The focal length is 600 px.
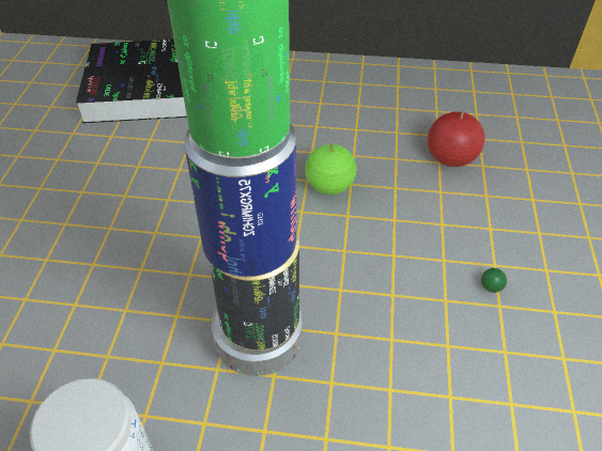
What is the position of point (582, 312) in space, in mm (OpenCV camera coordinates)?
(282, 87, 606)

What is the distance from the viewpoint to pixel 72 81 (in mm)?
882

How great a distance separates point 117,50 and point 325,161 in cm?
40.0

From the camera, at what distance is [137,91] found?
80.7 centimetres

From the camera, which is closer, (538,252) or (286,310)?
(286,310)

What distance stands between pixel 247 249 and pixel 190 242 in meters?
0.259

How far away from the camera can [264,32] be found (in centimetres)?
31.7

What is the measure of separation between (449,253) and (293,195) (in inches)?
11.68

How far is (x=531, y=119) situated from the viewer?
0.822 metres

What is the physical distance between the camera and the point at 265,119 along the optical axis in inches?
14.04

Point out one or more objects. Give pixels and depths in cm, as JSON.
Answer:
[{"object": "ball", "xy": [493, 280], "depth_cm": 60.6}, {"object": "can", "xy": [245, 207], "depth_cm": 39.3}, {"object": "jar", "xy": [92, 439], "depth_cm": 40.0}]

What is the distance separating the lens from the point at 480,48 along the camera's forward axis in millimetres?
1098

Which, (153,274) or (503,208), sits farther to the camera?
(503,208)

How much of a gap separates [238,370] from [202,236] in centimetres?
16.6

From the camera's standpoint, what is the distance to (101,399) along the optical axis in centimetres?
42.0

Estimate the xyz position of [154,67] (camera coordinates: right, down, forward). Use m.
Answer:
(-0.207, -0.223, 0.846)

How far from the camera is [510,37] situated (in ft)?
3.533
